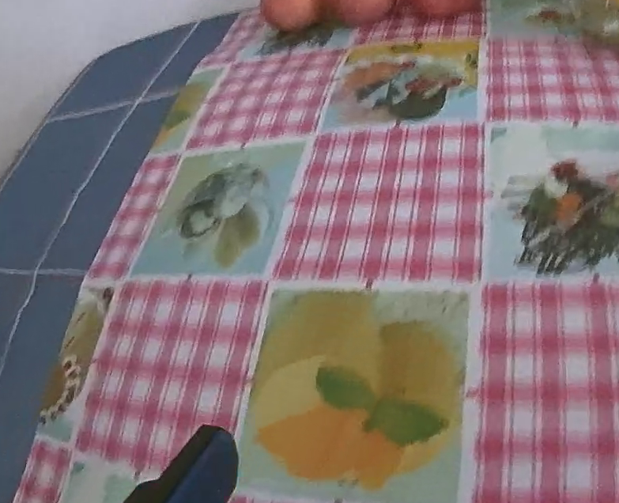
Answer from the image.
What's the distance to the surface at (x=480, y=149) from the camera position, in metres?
About 0.296 metres

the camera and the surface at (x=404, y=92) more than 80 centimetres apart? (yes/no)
No

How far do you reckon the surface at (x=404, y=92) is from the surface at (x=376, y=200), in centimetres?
About 10.4 centimetres

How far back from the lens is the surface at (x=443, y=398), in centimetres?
About 21.7 centimetres

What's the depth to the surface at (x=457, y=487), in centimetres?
About 19.0 centimetres

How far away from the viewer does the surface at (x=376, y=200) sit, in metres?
About 0.302 metres

